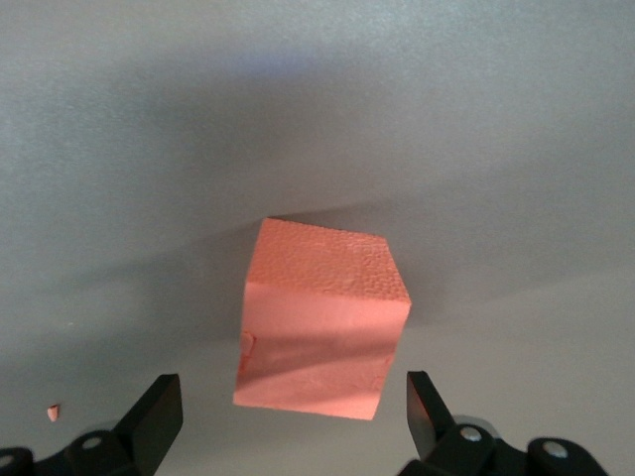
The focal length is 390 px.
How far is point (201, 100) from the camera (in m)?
0.168
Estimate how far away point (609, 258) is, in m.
0.201
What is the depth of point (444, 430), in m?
0.112
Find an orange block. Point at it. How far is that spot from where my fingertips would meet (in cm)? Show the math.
Where the fingertips would meet: at (294, 379), depth ~ 16.4 cm
Orange block: at (327, 302), depth ~ 14.1 cm
Ahead = object depth - fingertip depth = 14.1 - 16.4 = -2.3 cm
Right of the fingertips ~ 1.4 cm
Down from the fingertips ~ -3.6 cm
Straight-line distance = sqrt(ahead**2 + right**2 + down**2) = sqrt((-2.3)**2 + 1.4**2 + (-3.6)**2) = 4.5 cm
